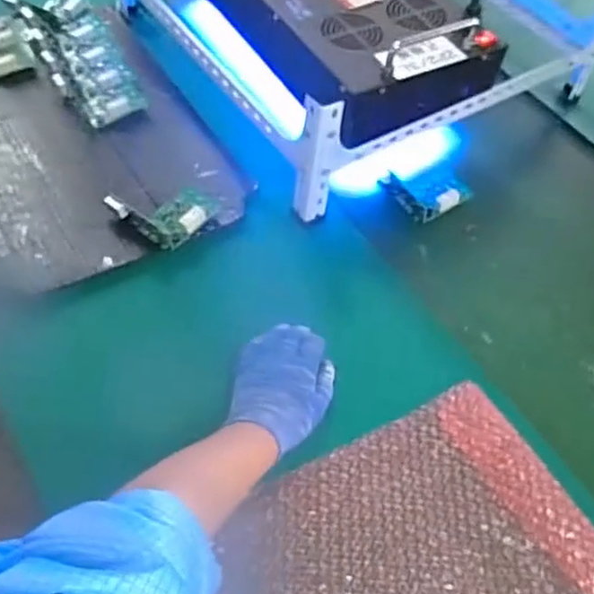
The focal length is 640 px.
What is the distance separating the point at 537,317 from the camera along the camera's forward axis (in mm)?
733

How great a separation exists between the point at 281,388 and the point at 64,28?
2.348 ft

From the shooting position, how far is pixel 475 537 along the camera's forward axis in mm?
581

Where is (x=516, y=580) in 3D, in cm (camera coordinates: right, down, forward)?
(19.6, 25.4, 56.1)

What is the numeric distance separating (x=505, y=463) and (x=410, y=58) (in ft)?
1.522

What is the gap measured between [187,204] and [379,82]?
0.861 feet

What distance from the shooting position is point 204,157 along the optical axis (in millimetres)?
841

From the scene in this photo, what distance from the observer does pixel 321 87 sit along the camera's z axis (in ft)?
2.433

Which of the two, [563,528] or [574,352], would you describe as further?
[574,352]

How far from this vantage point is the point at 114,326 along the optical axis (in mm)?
663

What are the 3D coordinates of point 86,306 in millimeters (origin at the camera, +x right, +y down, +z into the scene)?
(-220, 11, 665)

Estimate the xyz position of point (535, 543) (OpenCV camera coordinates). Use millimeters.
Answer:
(218, 226, 576)

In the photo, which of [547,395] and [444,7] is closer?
[547,395]

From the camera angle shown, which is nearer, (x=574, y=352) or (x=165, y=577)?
(x=165, y=577)

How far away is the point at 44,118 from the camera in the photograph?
88.0 cm

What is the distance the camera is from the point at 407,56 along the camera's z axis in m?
0.748

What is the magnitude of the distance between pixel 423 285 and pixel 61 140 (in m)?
0.516

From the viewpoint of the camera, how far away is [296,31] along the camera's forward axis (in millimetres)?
773

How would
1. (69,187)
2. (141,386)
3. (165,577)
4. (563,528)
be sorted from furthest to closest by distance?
(69,187) > (141,386) > (563,528) > (165,577)

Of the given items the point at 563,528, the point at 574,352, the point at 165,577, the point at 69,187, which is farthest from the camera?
the point at 69,187

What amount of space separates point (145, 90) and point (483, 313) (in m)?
0.558

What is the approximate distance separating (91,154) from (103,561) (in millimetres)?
652

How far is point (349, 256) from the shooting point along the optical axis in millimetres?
779
